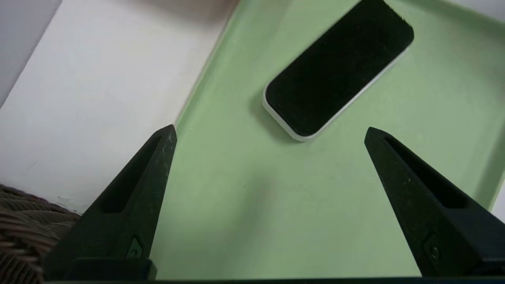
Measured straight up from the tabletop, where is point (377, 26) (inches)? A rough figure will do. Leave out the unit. 1
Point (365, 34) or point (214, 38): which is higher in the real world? point (365, 34)
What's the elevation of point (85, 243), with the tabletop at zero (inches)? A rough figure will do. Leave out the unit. 7
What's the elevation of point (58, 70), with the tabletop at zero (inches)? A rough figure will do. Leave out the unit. 0
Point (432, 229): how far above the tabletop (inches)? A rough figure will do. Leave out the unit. 6
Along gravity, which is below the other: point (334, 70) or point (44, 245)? point (334, 70)
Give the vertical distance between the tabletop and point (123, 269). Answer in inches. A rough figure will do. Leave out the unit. 7
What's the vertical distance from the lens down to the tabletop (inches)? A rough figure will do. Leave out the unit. 9
